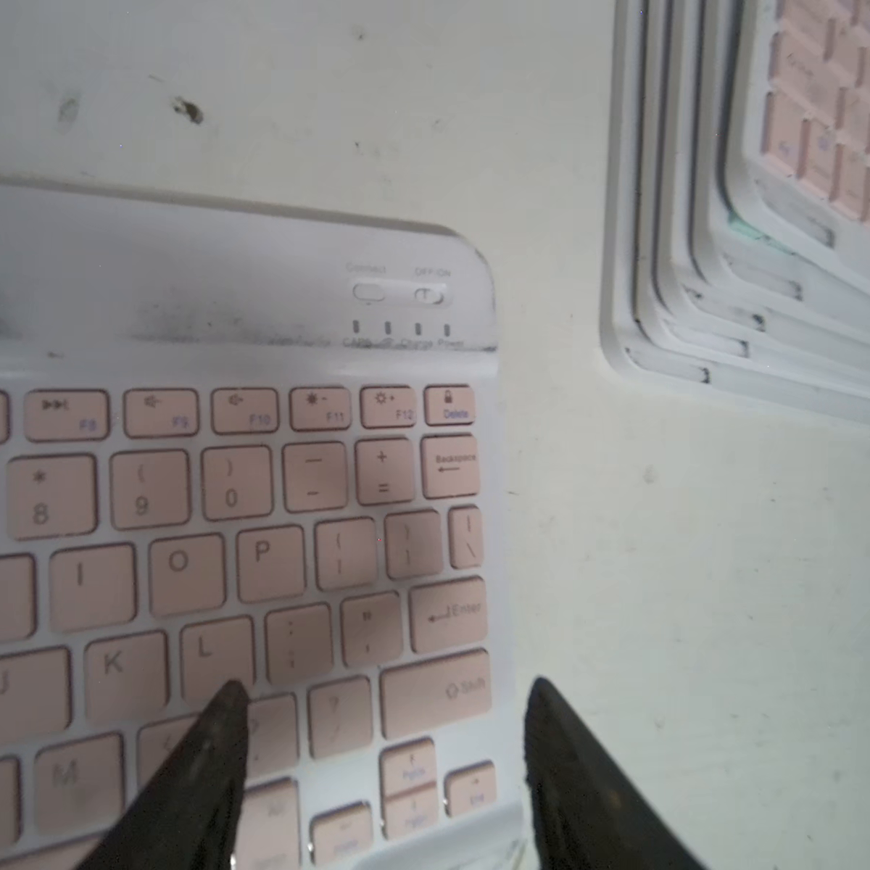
Must the end effector translate rightward to align with the pink keypad located at column 143, row 527? (Y/N)
Answer: N
Forward distance along the gripper's axis, fingertips to the pink keypad located at column 143, row 527? Roughly is fine.
Answer: Roughly 14 mm
